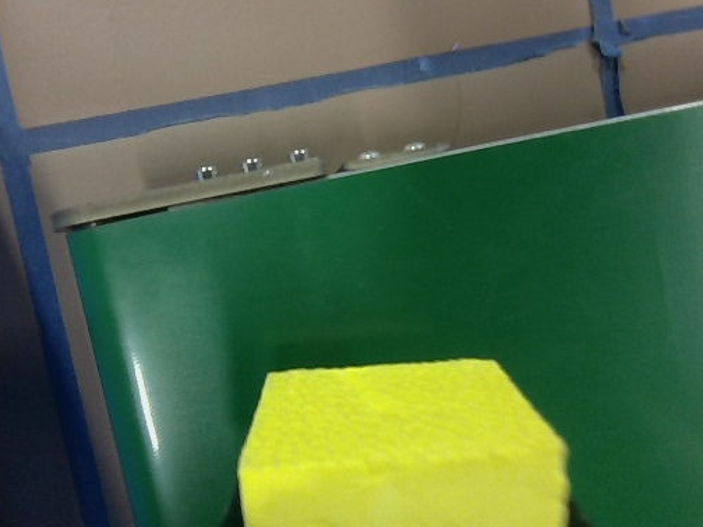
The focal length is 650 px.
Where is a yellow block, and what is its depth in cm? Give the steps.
Position in the image: (405, 485)
Edge pixels: (240, 487), (568, 487)
Size in pixels = 568 - 240 = 328 px
Real size: about 6.2 cm
Depth = focal length * real size / size in pixels = 650 * 6.2 / 328 = 12.3 cm
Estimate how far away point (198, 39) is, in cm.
25.0
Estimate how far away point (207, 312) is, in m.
0.188
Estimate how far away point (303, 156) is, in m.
0.254
